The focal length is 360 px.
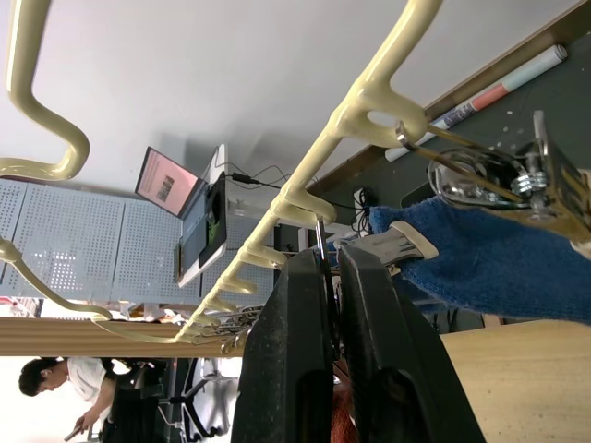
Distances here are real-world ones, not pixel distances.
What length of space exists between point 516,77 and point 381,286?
1119mm

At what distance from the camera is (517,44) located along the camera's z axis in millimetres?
898

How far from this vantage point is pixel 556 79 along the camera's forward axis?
89.8cm

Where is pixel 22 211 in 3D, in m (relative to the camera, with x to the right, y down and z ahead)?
(-1.093, -0.023, 1.414)

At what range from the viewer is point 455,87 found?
1019 mm

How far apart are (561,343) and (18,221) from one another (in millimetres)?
1731

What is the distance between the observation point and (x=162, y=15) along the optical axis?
2.637ft

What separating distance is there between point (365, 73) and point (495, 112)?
111.8cm

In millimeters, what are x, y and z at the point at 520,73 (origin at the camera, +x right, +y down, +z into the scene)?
(602, -386, 942)

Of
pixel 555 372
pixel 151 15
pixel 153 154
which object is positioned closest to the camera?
pixel 555 372

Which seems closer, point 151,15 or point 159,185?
point 151,15

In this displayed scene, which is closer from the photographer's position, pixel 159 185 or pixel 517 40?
pixel 517 40

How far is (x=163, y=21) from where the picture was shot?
2.682 feet

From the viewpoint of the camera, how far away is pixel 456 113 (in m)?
1.073

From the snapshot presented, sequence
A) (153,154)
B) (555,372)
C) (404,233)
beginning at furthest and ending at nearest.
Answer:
(153,154) → (555,372) → (404,233)

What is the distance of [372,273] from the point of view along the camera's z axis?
7.9cm

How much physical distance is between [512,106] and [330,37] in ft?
1.774

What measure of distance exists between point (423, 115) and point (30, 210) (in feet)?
5.699

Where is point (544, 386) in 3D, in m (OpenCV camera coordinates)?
(0.184, 0.125, 0.259)

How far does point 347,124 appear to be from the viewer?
0.081 metres

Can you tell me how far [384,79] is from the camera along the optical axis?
0.073m

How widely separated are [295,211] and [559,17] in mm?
1073
